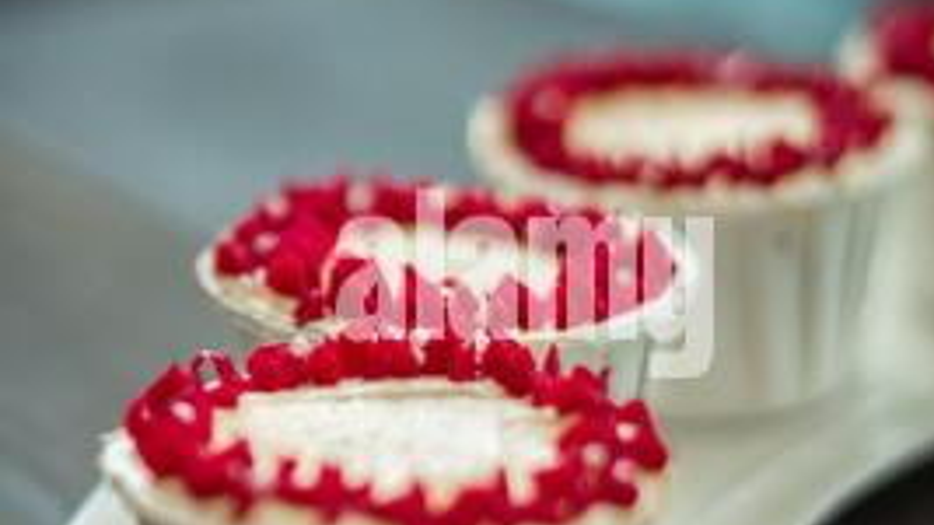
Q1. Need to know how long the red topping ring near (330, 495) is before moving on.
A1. 70 mm

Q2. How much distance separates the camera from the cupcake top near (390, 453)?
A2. 502 mm

